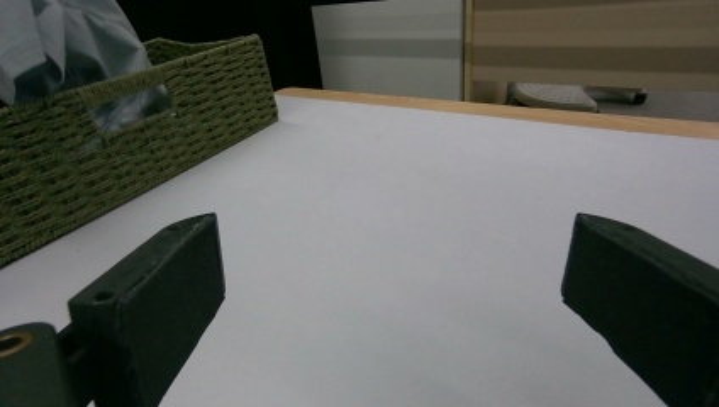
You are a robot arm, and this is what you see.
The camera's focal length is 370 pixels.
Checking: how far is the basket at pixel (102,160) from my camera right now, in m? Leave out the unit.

0.370

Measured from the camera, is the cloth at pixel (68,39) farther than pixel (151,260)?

yes

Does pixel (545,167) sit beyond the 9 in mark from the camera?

yes

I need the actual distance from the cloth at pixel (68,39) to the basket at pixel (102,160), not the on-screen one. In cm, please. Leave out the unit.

11.9

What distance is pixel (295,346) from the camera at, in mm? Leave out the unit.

219

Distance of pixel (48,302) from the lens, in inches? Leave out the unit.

11.1

